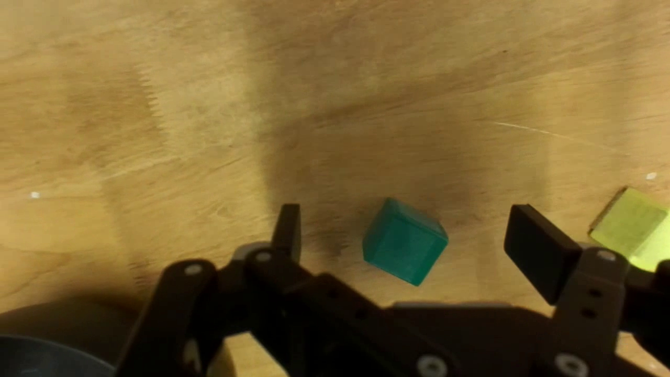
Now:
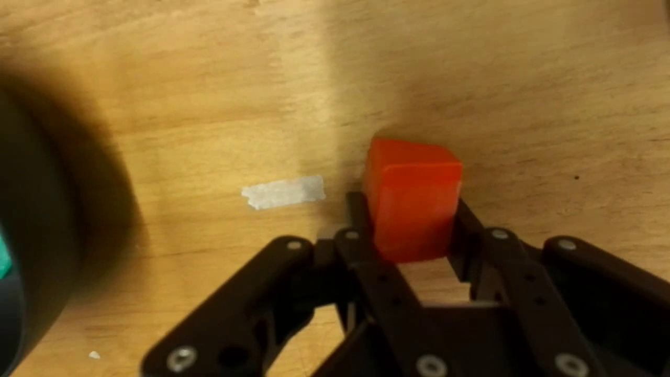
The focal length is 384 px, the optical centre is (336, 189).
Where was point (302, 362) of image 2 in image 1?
out of view
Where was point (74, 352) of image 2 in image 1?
out of view
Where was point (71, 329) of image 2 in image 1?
out of view
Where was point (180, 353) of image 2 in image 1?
on the gripper
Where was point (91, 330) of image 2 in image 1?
out of view
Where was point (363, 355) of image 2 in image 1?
on the gripper
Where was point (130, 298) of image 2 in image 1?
out of view
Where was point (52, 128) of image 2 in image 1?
hidden
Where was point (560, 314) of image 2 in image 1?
on the gripper
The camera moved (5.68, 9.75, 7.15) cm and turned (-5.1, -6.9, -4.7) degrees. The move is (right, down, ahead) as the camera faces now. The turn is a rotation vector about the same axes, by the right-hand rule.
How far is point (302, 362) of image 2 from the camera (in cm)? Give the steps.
Match in image 1: out of view, so can't triangulate
Depth: about 22.5 cm
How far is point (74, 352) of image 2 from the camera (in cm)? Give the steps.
Match in image 1: out of view, so can't triangulate
Depth: about 25.6 cm
